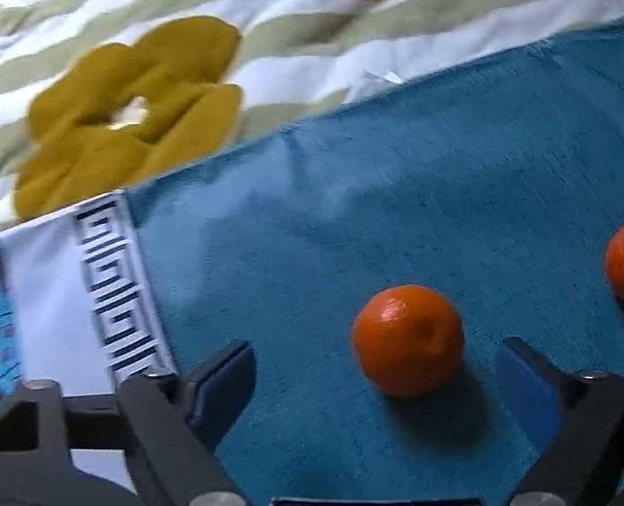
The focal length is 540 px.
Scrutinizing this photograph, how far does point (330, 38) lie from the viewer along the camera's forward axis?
578 mm

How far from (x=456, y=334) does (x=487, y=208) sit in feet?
0.24

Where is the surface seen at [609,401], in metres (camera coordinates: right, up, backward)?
(0.053, -0.028, -0.085)

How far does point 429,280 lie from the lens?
8.09 inches

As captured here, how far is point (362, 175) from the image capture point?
23.2 cm

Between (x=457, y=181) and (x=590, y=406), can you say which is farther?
(x=457, y=181)

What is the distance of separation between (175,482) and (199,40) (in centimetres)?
57.5

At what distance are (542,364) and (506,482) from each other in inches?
2.84

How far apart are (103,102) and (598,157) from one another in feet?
1.62

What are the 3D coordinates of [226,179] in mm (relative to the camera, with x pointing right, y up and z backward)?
(-38, 32, -236)

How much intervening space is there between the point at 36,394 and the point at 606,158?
0.25m

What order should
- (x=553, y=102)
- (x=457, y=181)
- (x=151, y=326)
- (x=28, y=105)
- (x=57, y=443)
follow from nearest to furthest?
(x=57, y=443) → (x=151, y=326) → (x=457, y=181) → (x=553, y=102) → (x=28, y=105)

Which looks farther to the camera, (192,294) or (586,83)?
(586,83)

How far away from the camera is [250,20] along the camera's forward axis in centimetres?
58.4

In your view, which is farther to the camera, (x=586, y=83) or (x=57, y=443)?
(x=586, y=83)

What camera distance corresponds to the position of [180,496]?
67mm

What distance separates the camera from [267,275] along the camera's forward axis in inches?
8.31

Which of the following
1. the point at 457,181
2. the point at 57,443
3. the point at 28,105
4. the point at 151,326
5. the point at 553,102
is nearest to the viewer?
the point at 57,443

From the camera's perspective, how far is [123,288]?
0.21m

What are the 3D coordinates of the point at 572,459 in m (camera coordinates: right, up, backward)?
(0.038, -0.031, -0.070)

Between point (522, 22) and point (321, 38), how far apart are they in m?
0.24

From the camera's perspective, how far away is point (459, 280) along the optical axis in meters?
0.20

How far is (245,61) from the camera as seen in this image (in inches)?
21.64
